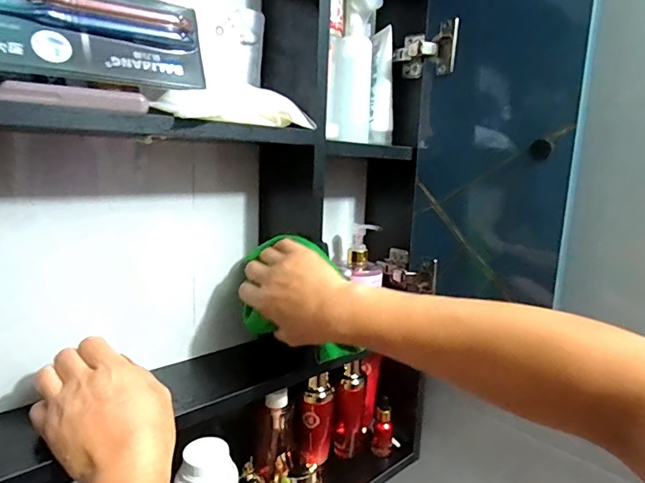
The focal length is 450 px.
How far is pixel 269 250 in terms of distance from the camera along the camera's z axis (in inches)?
18.69

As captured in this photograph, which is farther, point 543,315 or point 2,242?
point 2,242

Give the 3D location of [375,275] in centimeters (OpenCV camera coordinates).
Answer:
(7.1, 4.5, 60.1)

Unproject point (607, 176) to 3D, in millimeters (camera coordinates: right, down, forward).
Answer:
(389, -89, 612)

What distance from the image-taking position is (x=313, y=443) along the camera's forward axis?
22.59 inches

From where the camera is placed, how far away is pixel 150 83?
1.255ft

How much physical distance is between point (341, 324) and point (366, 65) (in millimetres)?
351

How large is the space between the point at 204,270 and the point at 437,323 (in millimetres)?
270

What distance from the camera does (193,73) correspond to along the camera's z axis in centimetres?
40.7

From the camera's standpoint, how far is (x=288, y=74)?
0.480 meters

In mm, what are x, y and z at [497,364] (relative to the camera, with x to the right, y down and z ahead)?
(125, 88, 320)

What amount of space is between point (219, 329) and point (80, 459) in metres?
0.218

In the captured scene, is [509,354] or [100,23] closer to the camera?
[509,354]

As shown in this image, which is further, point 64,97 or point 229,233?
point 229,233

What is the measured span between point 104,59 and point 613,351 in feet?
1.416

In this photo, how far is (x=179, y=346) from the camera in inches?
19.42

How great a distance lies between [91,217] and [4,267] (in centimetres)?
7.9

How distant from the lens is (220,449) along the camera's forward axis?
45.1cm

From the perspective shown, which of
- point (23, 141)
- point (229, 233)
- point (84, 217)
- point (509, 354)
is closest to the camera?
point (509, 354)

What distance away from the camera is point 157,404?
35.1cm

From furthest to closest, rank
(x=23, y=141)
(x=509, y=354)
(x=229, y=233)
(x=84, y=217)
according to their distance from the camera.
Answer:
1. (x=229, y=233)
2. (x=84, y=217)
3. (x=23, y=141)
4. (x=509, y=354)

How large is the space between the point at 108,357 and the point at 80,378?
24mm

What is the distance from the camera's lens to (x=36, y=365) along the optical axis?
40.7cm
